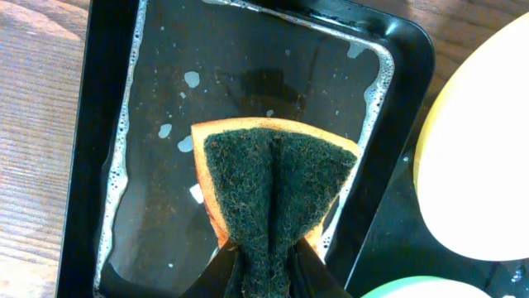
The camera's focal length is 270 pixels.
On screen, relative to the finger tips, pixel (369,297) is lower.
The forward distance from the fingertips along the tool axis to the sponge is 0.9 centimetres.
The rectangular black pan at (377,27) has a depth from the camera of 16.4 centimetres.
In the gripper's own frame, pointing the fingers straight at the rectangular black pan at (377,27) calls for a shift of 6.8 centimetres right and 6.7 centimetres up.
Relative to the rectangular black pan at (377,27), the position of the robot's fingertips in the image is lower.
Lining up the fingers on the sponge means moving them 0.3 centimetres right and 2.8 centimetres up.
